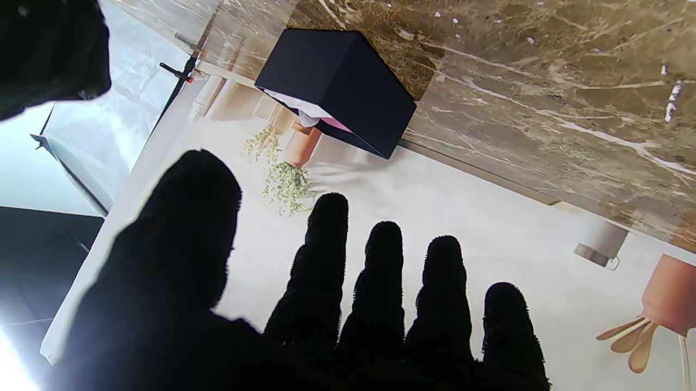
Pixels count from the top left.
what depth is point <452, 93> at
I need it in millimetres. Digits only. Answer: 289
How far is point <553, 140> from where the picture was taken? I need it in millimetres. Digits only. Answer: 277
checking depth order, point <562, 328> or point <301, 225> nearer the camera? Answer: point <562, 328>
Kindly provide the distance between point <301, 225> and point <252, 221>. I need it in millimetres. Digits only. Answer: 165
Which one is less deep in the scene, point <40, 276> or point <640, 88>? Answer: point <640, 88>
